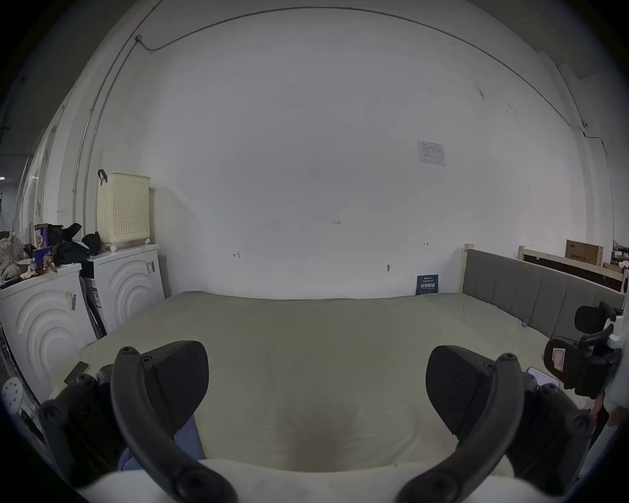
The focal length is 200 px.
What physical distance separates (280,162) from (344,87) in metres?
0.705

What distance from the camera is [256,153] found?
3.667 feet

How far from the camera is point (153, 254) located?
1.051m

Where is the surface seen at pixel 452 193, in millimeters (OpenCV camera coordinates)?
(960, -411, 1113)

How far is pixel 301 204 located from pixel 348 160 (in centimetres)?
40.2

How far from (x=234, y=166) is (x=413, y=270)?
135.1 cm

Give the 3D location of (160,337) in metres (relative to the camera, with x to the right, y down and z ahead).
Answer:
(-0.658, 0.360, 0.615)

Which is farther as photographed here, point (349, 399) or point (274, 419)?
point (349, 399)

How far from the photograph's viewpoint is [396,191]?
3.704ft

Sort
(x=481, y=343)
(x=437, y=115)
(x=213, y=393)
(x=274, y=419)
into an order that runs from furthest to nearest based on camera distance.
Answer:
(x=437, y=115) → (x=481, y=343) → (x=213, y=393) → (x=274, y=419)

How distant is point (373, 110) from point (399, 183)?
53.3 centimetres

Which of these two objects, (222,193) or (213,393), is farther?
(222,193)

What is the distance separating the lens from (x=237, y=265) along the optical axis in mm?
1217

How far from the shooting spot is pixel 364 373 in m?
0.521

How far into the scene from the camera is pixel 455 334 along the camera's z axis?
2.116ft

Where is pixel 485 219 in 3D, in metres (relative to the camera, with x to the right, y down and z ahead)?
(1.313, -0.252, 1.127)

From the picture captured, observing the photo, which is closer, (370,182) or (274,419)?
(274,419)

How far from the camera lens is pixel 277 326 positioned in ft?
2.745

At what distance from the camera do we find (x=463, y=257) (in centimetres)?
113.4

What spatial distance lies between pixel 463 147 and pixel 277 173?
137.2 centimetres

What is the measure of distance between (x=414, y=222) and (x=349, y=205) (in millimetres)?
441

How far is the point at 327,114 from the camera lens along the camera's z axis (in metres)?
1.068

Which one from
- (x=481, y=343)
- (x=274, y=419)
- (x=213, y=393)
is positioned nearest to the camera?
(x=274, y=419)
